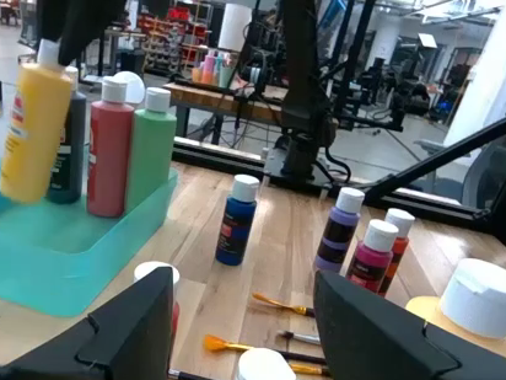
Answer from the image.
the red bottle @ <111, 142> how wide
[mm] I'd estimate 44 millimetres.
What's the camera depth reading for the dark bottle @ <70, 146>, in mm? The depth is 493 millimetres.
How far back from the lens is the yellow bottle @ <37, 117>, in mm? 378 millimetres.
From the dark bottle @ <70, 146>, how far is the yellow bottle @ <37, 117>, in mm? Looks like 116 millimetres.
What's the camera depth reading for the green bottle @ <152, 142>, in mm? 461 millimetres or so.
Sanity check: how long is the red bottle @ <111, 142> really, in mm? About 171 millimetres, I think.
